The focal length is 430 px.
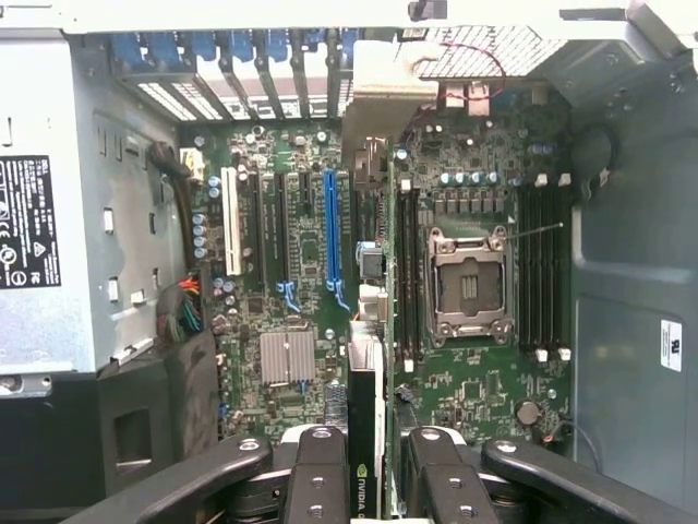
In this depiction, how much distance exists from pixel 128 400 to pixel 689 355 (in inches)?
12.67

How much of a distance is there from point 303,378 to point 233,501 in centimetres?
27.1

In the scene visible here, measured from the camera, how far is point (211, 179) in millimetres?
347

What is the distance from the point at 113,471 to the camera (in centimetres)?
22.2

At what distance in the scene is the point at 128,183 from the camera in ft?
0.857

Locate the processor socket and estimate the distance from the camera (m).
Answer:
(469,286), 0.367 m

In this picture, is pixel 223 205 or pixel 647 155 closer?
pixel 647 155

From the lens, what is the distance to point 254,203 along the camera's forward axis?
1.148ft

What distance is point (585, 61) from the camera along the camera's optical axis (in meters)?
0.271

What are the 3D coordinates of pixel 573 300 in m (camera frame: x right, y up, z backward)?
(0.196, -0.029, -0.372)

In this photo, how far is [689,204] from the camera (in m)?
0.246

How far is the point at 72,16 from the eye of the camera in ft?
0.653

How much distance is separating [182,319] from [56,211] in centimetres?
12.4

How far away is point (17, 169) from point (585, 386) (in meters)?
0.420

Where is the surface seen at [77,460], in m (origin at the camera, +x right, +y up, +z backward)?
(-0.136, -0.098, -0.214)

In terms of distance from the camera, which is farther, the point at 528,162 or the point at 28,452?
the point at 528,162

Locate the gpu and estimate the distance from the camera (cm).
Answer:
(365, 403), 12.3 cm

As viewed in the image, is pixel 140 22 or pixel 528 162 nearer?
pixel 140 22

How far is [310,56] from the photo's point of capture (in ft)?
0.805
